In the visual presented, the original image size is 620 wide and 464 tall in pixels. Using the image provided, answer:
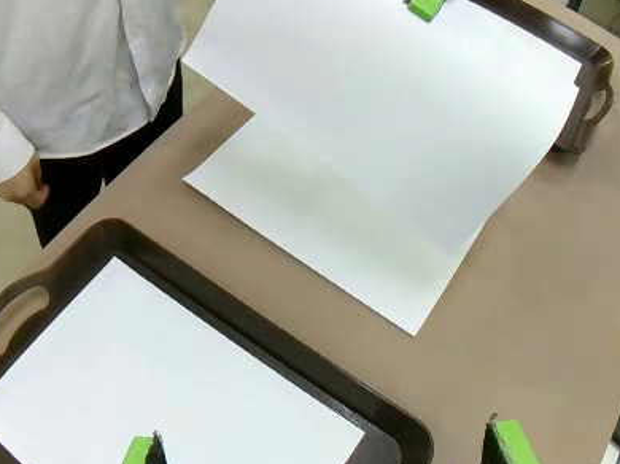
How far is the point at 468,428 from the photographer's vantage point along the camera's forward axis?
510mm

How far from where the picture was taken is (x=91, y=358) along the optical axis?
0.49 meters

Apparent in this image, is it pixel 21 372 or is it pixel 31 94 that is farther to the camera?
pixel 31 94

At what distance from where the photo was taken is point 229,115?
0.68 meters

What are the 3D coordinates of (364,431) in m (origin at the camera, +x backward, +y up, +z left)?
(-0.493, -0.178, -0.050)

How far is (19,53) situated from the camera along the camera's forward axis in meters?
0.60

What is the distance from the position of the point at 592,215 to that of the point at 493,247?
165 mm

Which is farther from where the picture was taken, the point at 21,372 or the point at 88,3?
the point at 88,3

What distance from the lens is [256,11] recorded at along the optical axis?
17.50 inches

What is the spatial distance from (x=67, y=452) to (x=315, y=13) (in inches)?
16.71

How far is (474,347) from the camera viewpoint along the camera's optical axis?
556 millimetres

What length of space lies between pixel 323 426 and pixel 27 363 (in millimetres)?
280

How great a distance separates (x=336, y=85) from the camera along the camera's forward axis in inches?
17.93

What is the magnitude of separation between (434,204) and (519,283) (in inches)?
7.71

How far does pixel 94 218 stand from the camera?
0.58m

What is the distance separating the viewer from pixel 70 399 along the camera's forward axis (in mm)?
470

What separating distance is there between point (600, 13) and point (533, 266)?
2.52m

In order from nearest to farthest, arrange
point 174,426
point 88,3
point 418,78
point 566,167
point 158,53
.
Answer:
point 418,78
point 174,426
point 88,3
point 566,167
point 158,53

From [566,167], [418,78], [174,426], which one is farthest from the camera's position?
[566,167]

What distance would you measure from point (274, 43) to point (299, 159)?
216 mm

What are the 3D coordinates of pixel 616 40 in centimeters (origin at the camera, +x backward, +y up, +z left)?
(-91.2, 35.5, -56.0)

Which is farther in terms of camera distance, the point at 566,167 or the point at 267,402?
the point at 566,167

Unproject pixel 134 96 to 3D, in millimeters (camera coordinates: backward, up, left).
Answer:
(-782, 196, 250)
